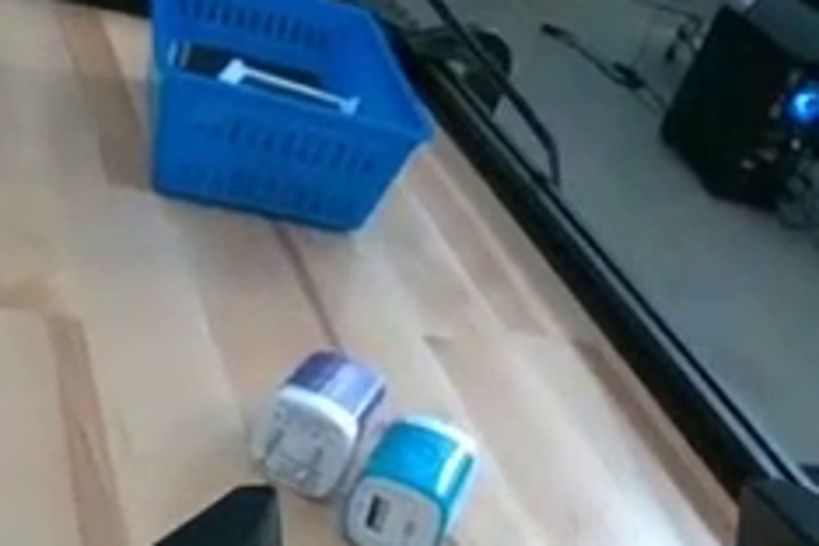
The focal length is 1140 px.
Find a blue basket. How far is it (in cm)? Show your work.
Position in the image: (260, 152)
Edges: (153, 71), (427, 128)
Apparent size = sqrt((427 - 153)**2 + (128 - 71)**2) = 280 px
True size ~ 11.5 cm
Depth = focal length * true size / apparent size = 1140 * 11.5 / 280 = 46.8 cm
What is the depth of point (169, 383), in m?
0.365
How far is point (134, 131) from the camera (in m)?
0.507
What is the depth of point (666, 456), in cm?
43.9
